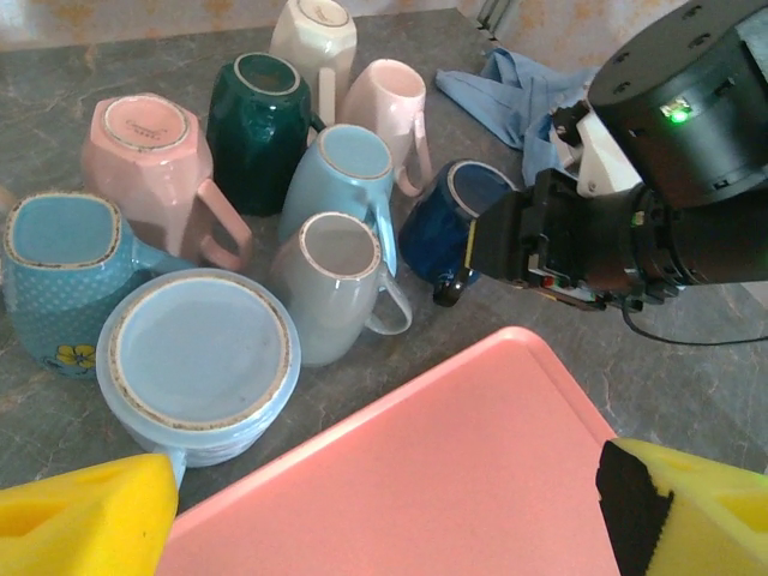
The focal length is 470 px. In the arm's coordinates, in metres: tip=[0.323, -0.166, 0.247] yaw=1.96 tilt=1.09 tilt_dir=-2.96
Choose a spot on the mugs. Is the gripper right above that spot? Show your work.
Mugs: at (336, 282)
Going straight down, the gripper lands at: (246, 560)
Offset right in the image ~ 0.020 m
Offset up in the image ~ 0.136 m
Image right, in the arm's axes = (cos(yaw), sin(yaw)) = (cos(1.96), sin(1.96)) = (-0.379, 0.925)
Image up, in the arm's axes = (-sin(yaw), cos(yaw)) = (-0.925, -0.379)
Move = offset right * image right + offset up * image up = 0.020 * (-0.379, 0.925) + 0.136 * (-0.925, -0.379) = (-0.133, -0.033) m
Goal = tip + move = (0.323, -0.166) + (-0.133, -0.033) = (0.190, -0.199) m
Length of the move = sqrt((-0.133)**2 + (-0.033)**2) = 0.137 m
Lined up (within 0.02 m)? 0.137 >= 0.02, so no
